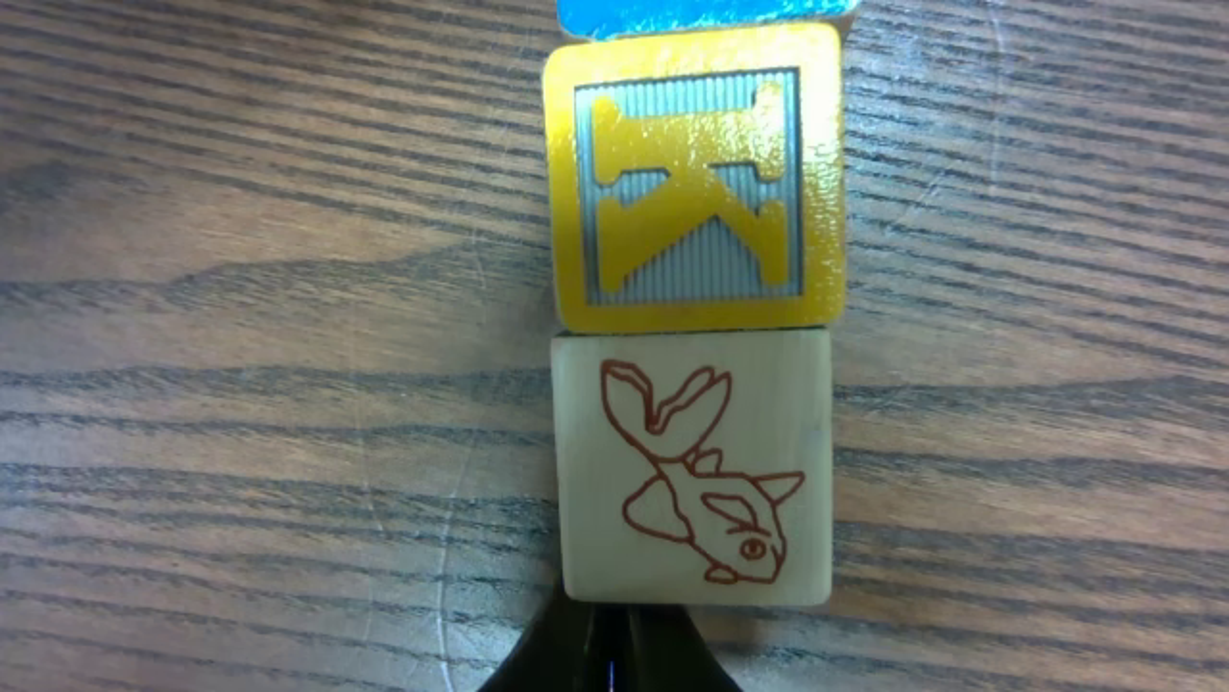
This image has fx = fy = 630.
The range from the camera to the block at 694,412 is sixty-six millimetres.
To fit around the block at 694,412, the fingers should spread twenty-nine millimetres.
